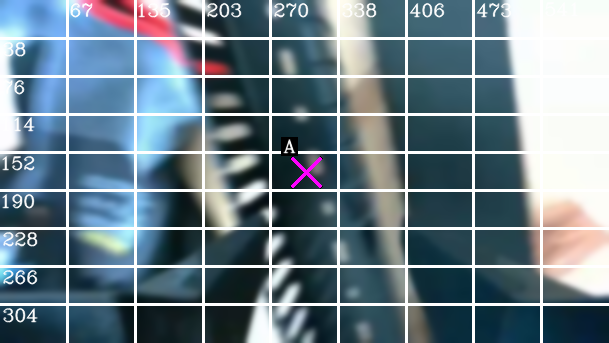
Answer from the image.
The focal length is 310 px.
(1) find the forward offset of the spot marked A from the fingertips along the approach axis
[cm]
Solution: 3.2 centimeters
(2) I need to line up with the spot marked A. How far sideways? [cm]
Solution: Left 1.1 centimeters
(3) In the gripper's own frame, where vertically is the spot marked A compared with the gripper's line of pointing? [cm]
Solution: Up 1.0 centimeters
